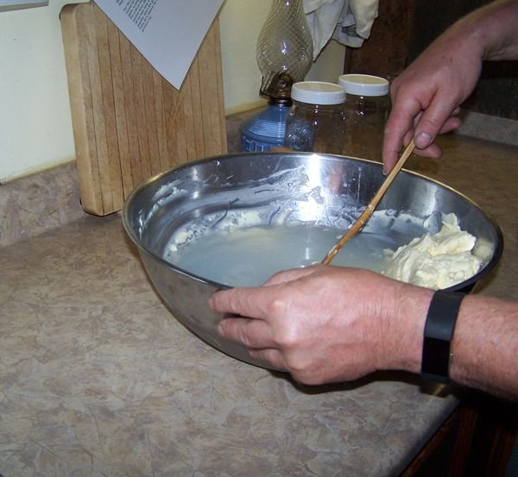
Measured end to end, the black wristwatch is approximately 6.9cm.
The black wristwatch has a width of 2.1cm.
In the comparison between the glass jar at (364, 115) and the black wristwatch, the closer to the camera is the black wristwatch.
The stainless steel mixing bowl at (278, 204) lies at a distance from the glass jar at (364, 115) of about 23.3cm.
